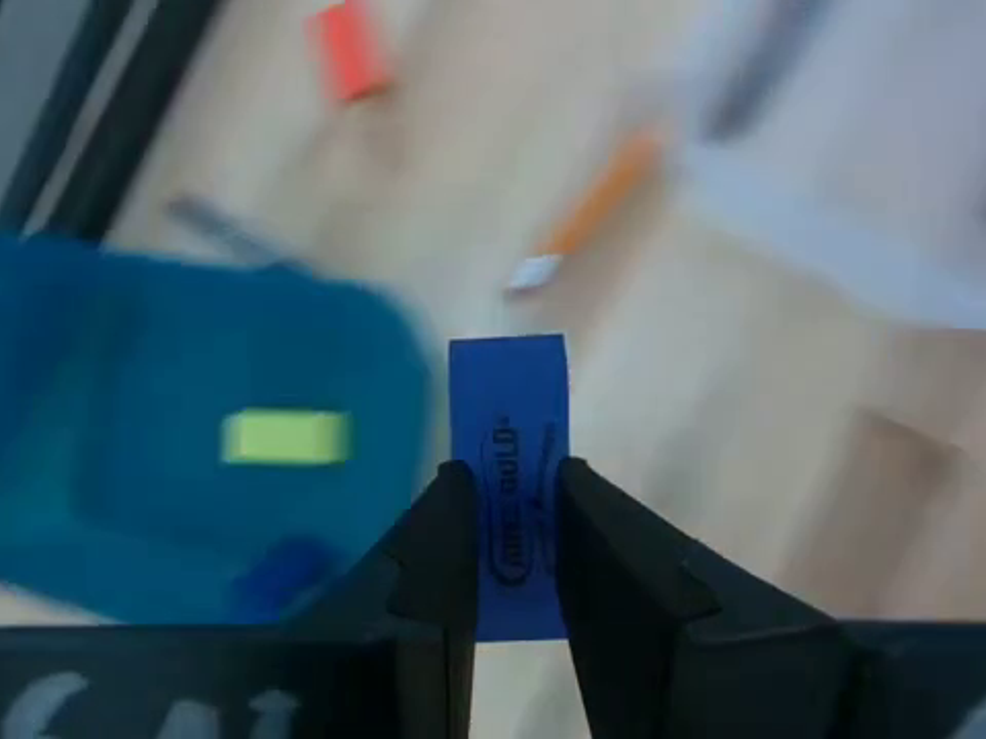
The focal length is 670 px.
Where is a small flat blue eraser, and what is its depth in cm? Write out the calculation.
Location: (508, 487)
Edge pixels: (506, 336), (516, 640)
Size in pixels = sqrt((516 - 506)^2 + (640 - 336)^2) = 304 px
True size: about 4.7 cm
Distance = focal length * true size / size in pixels = 670 * 4.7 / 304 = 10.4 cm
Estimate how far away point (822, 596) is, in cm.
22.6
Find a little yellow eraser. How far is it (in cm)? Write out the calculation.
Location: (286, 436)
Edge pixels: (286, 409), (286, 464)
Size in pixels = 464 - 409 = 55 px
True size: about 2.3 cm
Distance = focal length * true size / size in pixels = 670 * 2.3 / 55 = 28.0 cm
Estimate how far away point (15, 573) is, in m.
0.25
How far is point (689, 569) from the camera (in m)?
0.07
